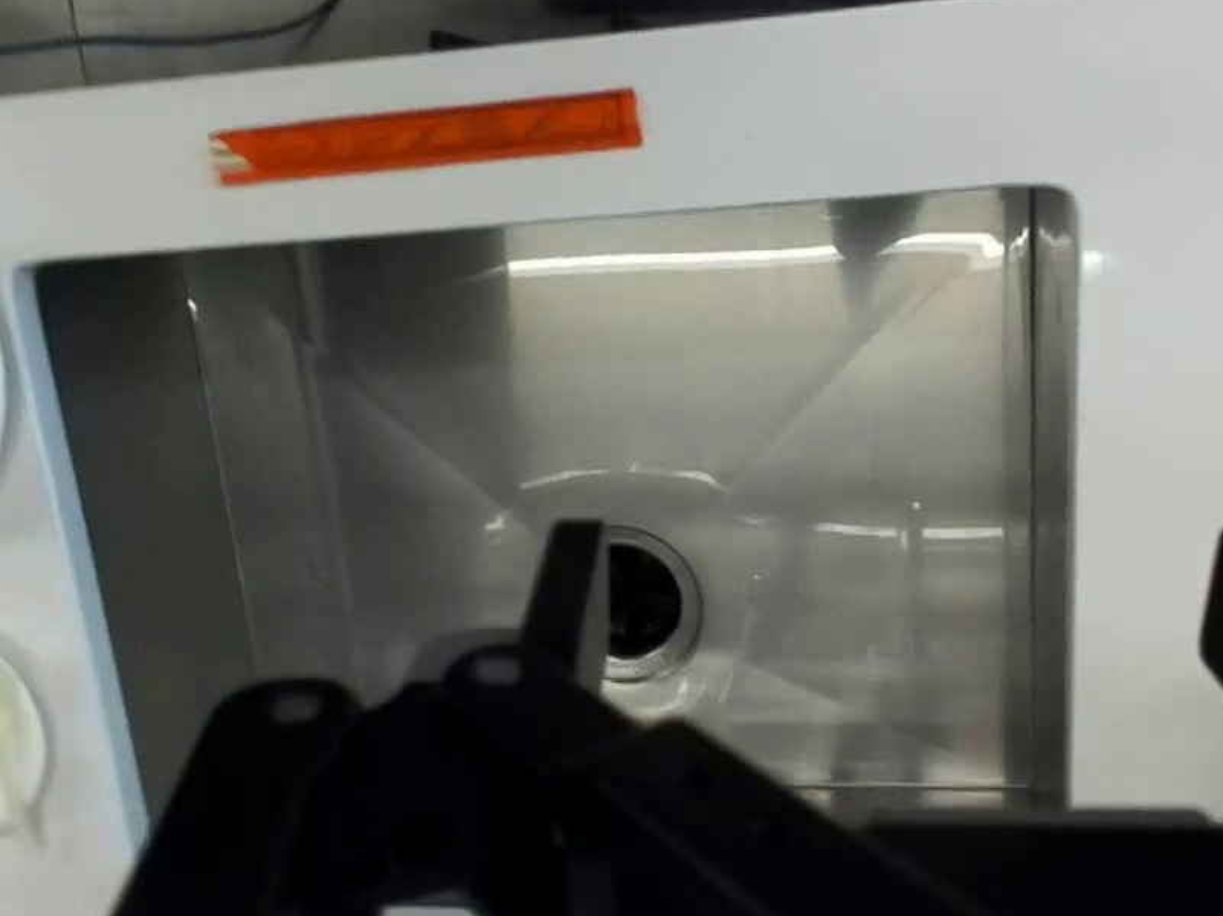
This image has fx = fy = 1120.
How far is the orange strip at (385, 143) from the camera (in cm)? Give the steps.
Physical size ≈ 22.8 cm
Edge pixels: (212, 162), (639, 117)
Apparent size = sqrt((639 - 212)^2 + (162 - 117)^2) = 429 px
Depth = focal length * physical size / apparent size = 1120 * 22.8 / 429 = 59.5 cm
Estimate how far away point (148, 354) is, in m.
0.726
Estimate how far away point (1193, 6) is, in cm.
49.1
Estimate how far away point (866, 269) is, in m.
0.708
